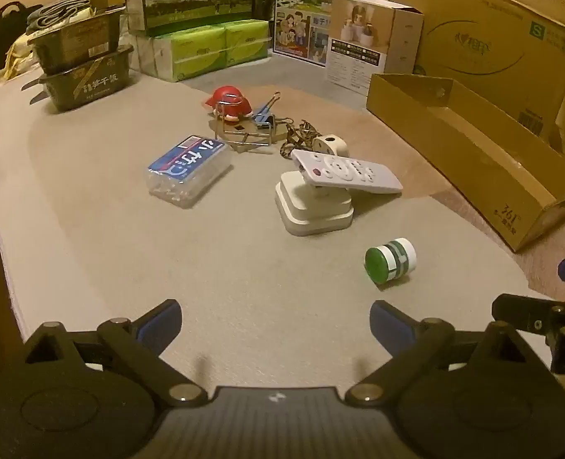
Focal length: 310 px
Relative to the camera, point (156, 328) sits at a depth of 10 cm.
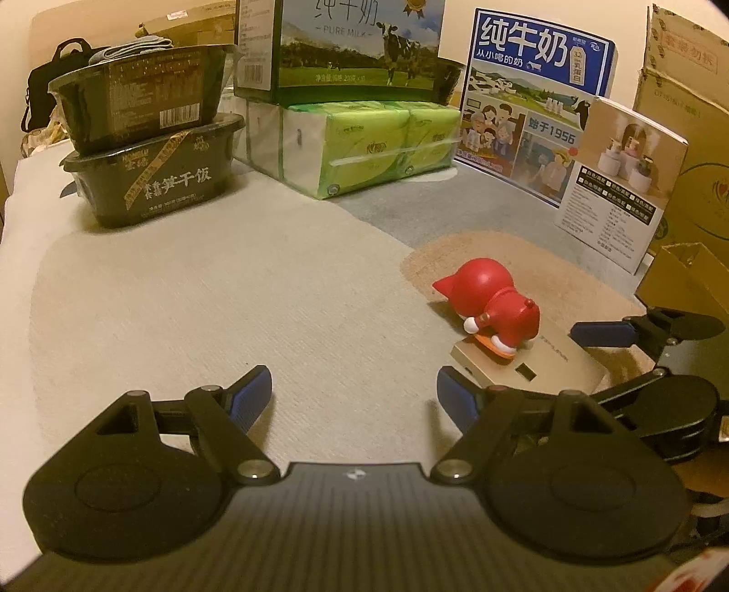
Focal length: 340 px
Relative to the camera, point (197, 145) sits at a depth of 29 cm.
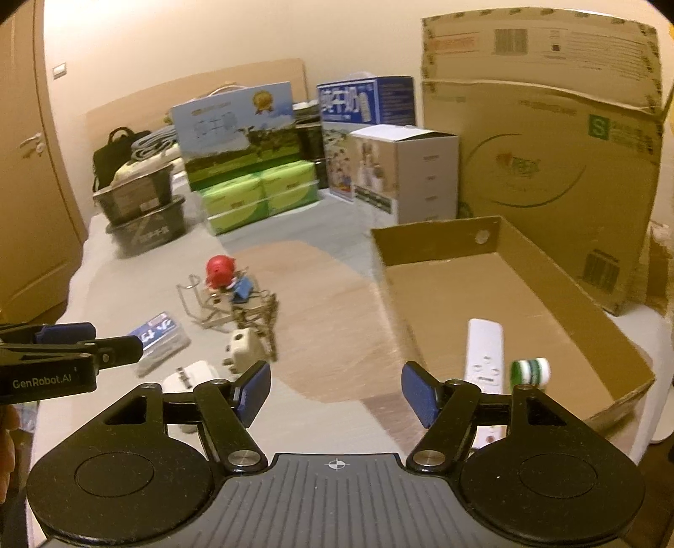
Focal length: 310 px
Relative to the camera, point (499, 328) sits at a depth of 30 cm.
